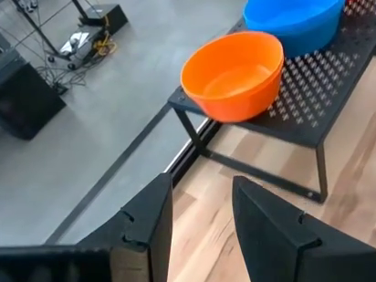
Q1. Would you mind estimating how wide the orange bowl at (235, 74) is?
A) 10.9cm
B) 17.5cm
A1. A

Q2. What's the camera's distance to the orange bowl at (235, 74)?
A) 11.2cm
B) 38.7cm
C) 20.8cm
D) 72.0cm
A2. B

